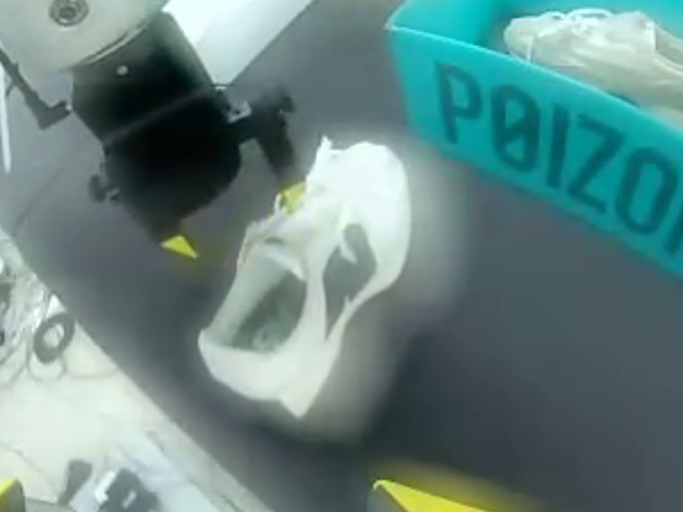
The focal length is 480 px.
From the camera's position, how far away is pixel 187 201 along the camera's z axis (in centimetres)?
24.0

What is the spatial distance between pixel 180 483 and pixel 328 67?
0.977 meters

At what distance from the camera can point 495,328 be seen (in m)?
0.417

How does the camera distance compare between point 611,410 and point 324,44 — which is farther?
point 324,44

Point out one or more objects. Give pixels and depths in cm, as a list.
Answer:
- shoe (310, 287): 37.6 cm

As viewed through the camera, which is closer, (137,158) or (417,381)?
(137,158)

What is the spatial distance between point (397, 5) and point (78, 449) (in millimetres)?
1462

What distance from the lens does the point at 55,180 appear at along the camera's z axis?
713mm

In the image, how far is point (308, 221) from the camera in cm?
40.7

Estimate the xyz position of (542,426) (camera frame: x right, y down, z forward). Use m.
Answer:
(0.178, 0.132, 0.363)

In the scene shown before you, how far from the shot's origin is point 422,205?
1.654 ft

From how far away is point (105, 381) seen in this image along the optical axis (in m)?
1.372

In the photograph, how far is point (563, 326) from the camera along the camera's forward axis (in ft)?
1.323

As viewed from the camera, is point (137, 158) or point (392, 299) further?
point (392, 299)

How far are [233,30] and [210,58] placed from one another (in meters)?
0.061

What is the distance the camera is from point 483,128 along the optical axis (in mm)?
454

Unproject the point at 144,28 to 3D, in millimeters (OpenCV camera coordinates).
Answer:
(-86, -113, 200)

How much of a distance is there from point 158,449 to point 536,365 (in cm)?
103.6
